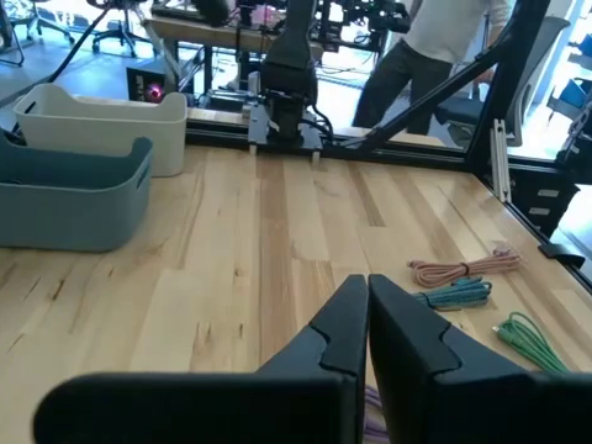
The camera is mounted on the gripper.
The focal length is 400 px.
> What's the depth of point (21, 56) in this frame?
Around 370.6 cm
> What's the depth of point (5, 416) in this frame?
Around 27.8 cm
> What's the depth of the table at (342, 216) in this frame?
Around 54.9 cm
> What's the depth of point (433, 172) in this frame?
Around 72.7 cm
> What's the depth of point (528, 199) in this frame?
Around 77.5 cm
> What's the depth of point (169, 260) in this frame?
Around 42.9 cm
